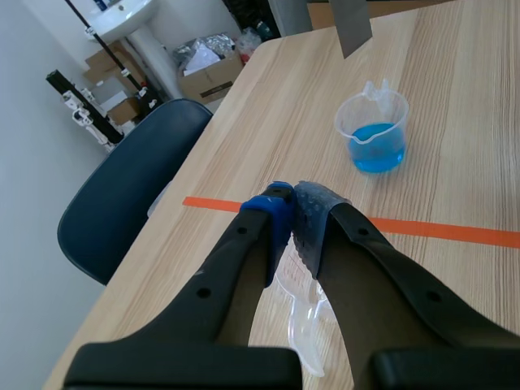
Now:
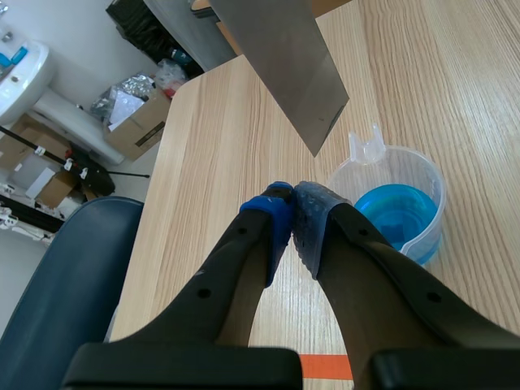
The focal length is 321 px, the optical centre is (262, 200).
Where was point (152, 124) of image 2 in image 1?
[220, 81]
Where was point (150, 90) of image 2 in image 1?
[229, 51]
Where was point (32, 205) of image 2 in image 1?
[104, 116]
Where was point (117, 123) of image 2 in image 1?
[191, 71]
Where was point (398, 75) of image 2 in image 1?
[422, 65]
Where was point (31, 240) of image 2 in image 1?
[96, 143]
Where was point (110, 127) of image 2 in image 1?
[185, 73]
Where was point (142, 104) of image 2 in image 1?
[218, 61]
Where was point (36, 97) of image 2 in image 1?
[133, 28]
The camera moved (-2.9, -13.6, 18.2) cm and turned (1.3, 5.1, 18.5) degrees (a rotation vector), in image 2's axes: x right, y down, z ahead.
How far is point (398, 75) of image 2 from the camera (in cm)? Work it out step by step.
In image 1: (422, 65)
Lens distortion: small
With the camera's turn undone = (422, 65) rotated by (-1.3, -5.1, -18.5) degrees = (340, 40)
Shift in x = 340 − 398 = -58 px
Pixels from centre = 340 − 262 = 78 px
Depth = (focal length × move right − pixels from centre × move ahead) / shift = (321 × (-2.9) − 78 × 18.2) / (-58) = (-930.9 − 1419.6) / (-58) = -2350.5 / (-58) = 40.5 cm
